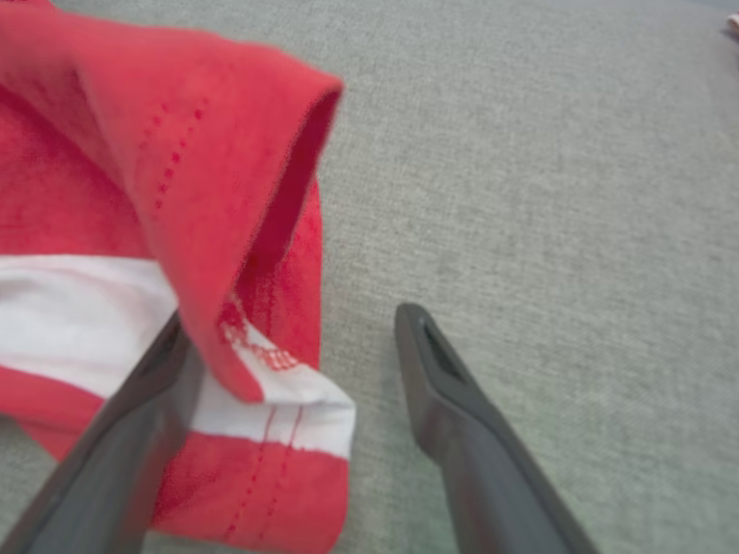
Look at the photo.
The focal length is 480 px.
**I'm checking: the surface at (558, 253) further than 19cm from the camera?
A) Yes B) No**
B

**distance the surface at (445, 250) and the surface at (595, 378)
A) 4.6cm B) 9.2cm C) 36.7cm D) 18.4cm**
A

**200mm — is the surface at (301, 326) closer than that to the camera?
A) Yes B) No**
A

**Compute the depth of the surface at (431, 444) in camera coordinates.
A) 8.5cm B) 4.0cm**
A

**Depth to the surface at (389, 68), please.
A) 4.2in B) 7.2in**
B

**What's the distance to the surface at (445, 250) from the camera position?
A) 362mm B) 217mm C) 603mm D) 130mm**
D

